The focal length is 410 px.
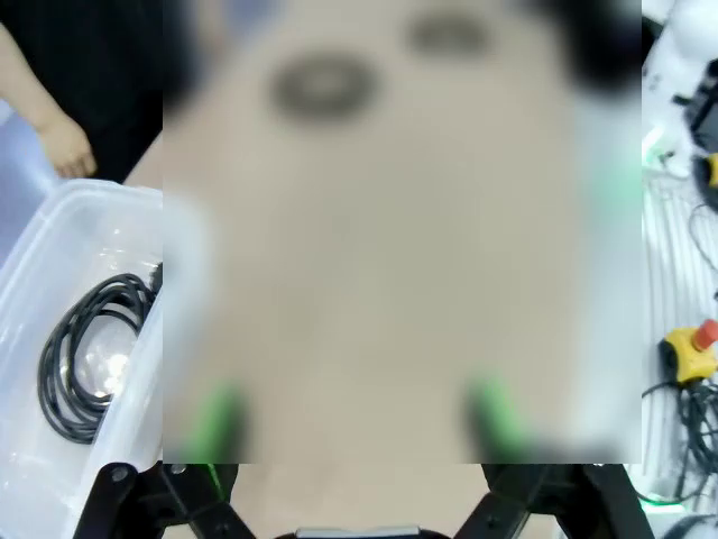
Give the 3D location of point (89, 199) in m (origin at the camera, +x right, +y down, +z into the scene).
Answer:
(-0.278, -0.080, 0.351)

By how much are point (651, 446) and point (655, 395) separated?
7.9cm

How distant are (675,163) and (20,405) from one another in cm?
116.9

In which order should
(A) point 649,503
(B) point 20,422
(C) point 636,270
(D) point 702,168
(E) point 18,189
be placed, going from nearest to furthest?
(B) point 20,422 → (A) point 649,503 → (E) point 18,189 → (C) point 636,270 → (D) point 702,168

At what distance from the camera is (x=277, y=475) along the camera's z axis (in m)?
0.323

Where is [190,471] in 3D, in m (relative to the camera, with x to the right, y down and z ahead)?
(-0.044, 0.051, 0.092)

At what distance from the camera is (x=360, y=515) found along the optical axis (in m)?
0.306

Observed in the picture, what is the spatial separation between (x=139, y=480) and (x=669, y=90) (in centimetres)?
90.2

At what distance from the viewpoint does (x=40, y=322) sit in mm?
346

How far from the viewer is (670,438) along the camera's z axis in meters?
0.447

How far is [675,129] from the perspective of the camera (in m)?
0.618

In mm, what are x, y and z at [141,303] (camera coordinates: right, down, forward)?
(-204, 26, 347)

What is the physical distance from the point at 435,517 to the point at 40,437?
1.336ft

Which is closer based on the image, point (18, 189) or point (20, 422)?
point (20, 422)

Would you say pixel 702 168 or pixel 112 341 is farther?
pixel 702 168

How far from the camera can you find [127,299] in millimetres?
378

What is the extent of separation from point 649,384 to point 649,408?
38mm

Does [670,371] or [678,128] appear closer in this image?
[670,371]

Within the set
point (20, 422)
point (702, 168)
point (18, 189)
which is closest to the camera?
point (20, 422)

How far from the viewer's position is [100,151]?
0.577 meters

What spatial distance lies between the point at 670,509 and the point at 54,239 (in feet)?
2.570

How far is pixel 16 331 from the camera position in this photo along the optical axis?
31.1 centimetres

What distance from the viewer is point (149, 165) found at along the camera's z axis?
504 mm
